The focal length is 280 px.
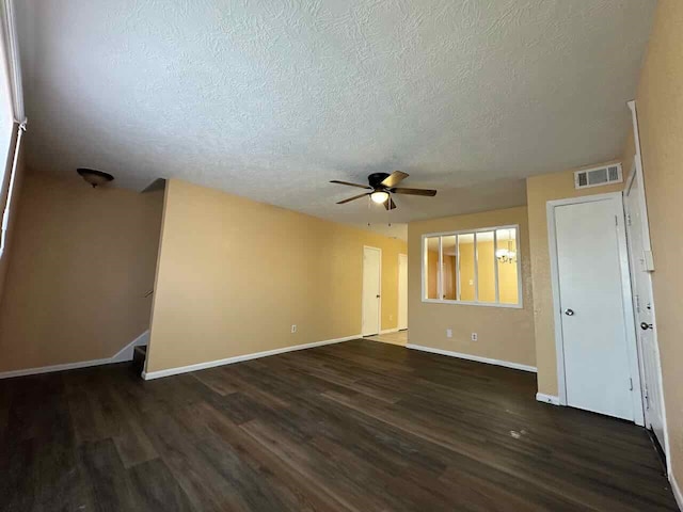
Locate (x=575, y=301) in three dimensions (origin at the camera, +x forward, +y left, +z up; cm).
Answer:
(290, -243, -47)

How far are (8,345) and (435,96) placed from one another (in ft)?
17.7

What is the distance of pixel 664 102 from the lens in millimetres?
1404

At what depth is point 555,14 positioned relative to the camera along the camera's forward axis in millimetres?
1366

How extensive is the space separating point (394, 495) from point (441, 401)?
156 cm

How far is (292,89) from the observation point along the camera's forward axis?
193 centimetres

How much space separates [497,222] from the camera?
464 cm

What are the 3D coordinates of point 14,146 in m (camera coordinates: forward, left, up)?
(2.21, 2.60, 0.87)

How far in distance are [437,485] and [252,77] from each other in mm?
2839

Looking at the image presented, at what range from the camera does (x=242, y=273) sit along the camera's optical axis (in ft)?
14.5

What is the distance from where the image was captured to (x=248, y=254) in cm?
450

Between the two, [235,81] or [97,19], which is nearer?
[97,19]

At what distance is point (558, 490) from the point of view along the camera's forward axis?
169cm

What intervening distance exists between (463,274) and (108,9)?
5765mm

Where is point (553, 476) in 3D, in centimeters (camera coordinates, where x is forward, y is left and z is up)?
(181, -137, -143)

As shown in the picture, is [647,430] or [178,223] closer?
[647,430]

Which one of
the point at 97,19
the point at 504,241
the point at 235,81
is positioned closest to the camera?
the point at 97,19

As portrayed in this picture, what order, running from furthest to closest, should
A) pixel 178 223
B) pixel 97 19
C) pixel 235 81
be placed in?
pixel 178 223 → pixel 235 81 → pixel 97 19

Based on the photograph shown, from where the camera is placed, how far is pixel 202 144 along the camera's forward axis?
9.01 ft

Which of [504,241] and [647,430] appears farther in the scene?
[504,241]

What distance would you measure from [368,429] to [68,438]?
2312 millimetres

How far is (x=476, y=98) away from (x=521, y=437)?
267cm

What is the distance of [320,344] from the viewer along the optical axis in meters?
5.57
